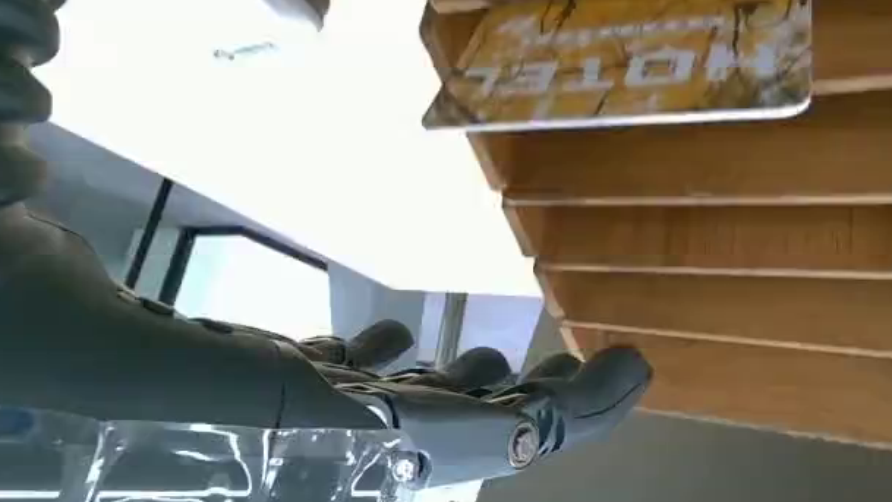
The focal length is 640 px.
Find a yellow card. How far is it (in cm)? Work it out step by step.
Position in the image: (623, 49)
Endpoints: (454, 56), (811, 38)
Span in the image = √((811 - 454)² + (56 - 38)²) = 357 px
Physical span ≈ 5.5 cm
Distance from the camera = focal length × physical span / span in the image = 640 × 5.5 / 357 = 9.9 cm
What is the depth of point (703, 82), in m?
0.083
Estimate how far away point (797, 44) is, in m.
0.083
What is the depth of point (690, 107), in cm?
8.0
